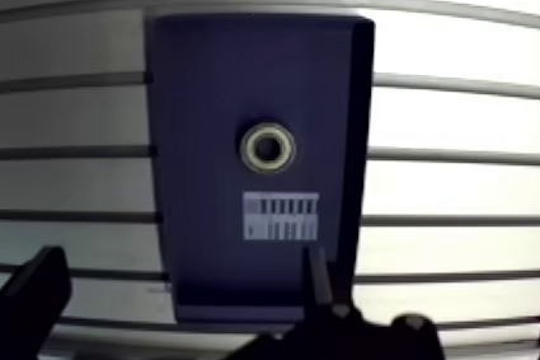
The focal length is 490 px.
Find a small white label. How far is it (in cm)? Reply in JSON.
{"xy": [281, 213], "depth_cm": 33.0}
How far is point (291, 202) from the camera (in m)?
0.33
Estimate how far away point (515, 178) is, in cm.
32.5
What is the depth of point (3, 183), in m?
0.33
